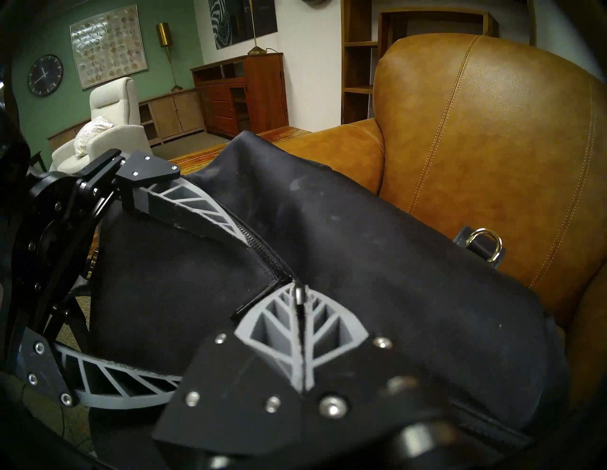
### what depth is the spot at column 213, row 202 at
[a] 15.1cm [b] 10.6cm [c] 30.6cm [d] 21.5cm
[a]

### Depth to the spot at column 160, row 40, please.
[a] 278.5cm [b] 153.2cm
[a]

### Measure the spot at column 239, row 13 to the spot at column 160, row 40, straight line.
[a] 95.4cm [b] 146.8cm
[b]

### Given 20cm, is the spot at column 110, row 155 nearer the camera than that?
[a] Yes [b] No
[a]

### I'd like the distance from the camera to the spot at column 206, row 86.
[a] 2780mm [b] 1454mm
[a]

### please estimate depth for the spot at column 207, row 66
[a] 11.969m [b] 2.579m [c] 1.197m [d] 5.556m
[b]

